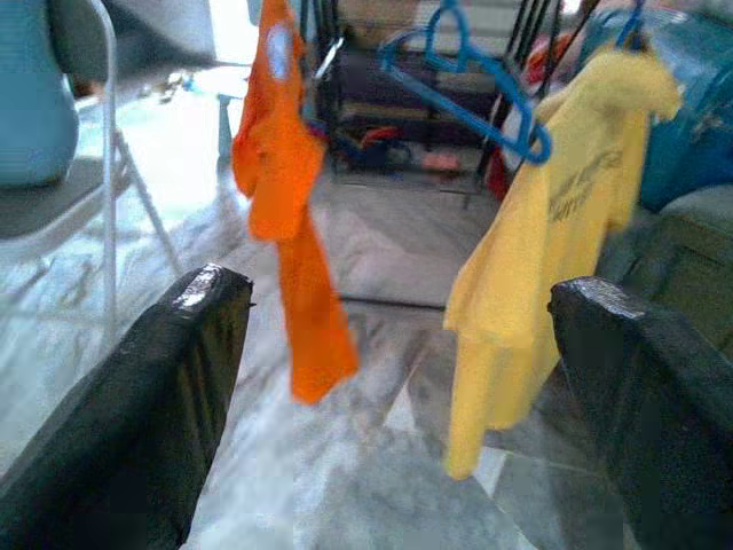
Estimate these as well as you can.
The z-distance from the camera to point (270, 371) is 1.062 m.
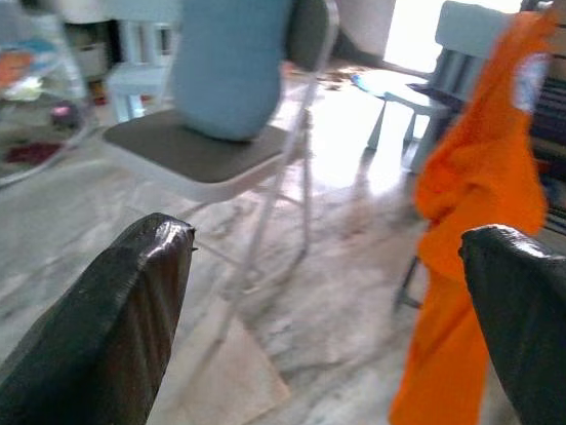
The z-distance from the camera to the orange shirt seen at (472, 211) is 0.451 m.
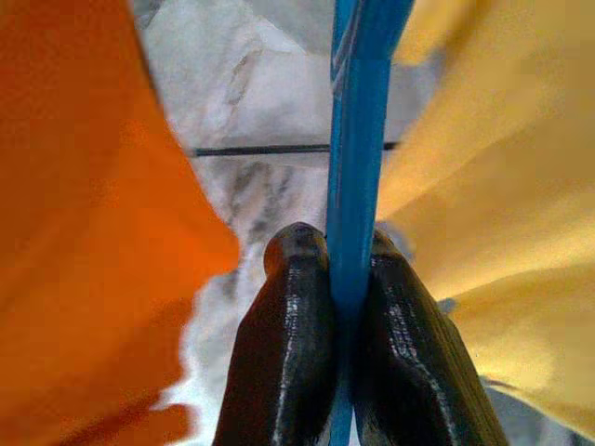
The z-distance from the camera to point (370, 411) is 0.063 m.
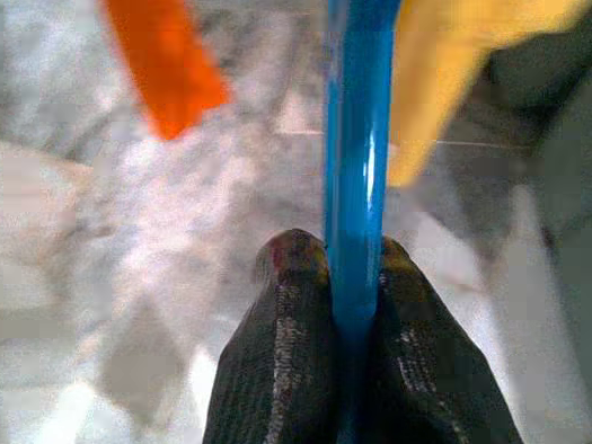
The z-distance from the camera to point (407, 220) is 0.864 m.
